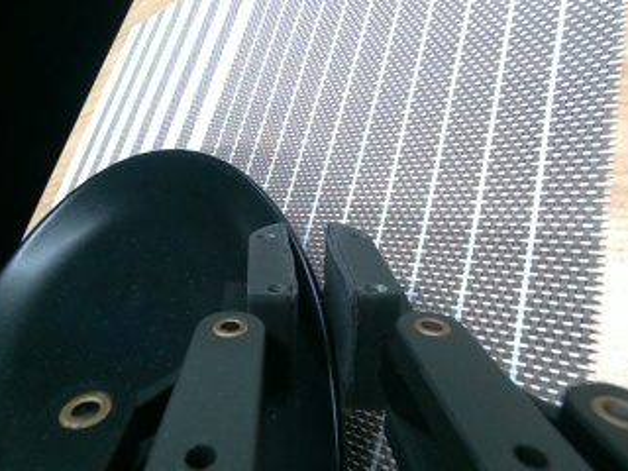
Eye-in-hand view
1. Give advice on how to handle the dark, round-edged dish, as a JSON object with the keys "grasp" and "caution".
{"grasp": "Pinch the rim with one finger on the inside and one on the outside.", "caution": "Grip firmly and lift slowly, keeping it level so it doesn't tip or slip."}
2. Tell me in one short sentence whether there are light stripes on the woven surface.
Yes, the woven surface has light stripes.
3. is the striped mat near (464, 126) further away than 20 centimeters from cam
no
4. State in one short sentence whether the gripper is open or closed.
The gripper is slightly open, with a narrow gap between its fingers.
